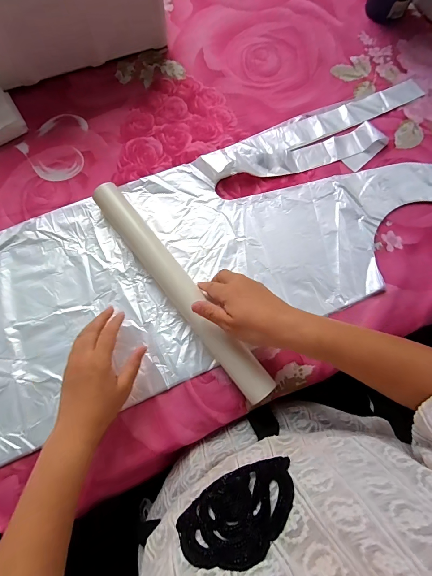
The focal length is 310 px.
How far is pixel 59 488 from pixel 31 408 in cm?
12.9

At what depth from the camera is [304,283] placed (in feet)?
1.448

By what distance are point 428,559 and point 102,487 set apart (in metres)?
0.342

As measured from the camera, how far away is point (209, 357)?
1.350ft

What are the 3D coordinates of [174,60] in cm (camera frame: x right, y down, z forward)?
(-7.6, -42.1, 54.0)

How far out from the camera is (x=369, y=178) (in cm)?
48.0

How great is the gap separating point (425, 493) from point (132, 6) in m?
0.692

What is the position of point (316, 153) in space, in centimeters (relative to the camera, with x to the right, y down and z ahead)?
(16.9, -22.7, 49.9)

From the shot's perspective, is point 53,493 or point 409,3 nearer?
point 53,493

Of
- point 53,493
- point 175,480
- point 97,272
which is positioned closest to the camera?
point 53,493

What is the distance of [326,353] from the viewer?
31.4 centimetres

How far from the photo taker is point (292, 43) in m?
0.545

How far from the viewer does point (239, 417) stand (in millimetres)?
397

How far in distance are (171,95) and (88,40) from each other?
15.7 cm

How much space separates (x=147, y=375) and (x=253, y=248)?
0.230 metres

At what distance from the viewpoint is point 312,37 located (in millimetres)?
549

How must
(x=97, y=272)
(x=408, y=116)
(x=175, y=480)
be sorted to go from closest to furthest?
(x=175, y=480), (x=97, y=272), (x=408, y=116)

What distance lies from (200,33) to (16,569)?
2.587ft

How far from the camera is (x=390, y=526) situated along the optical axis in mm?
200

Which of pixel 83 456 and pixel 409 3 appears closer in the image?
pixel 83 456

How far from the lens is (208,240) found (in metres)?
0.454

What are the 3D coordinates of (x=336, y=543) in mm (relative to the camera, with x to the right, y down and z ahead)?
(78, 163, 207)
